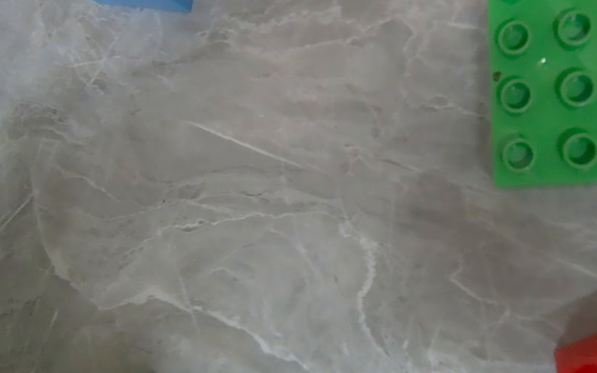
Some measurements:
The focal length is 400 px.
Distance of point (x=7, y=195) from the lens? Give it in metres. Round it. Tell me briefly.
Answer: The distance between the lens and point (x=7, y=195) is 0.27 metres.
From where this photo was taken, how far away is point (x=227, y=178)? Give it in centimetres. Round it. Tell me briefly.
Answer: In this image, the depth of point (x=227, y=178) is roughly 19 centimetres.
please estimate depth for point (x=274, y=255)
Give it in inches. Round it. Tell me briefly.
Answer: Point (x=274, y=255) has a depth from the camera of 7 inches.
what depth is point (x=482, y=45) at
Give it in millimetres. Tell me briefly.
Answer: Point (x=482, y=45) has a depth from the camera of 132 millimetres.
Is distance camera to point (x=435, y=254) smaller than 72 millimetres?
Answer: no
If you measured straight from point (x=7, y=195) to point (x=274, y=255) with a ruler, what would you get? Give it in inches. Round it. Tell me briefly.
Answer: Taking depth into account, point (x=7, y=195) and point (x=274, y=255) are 7 inches apart.
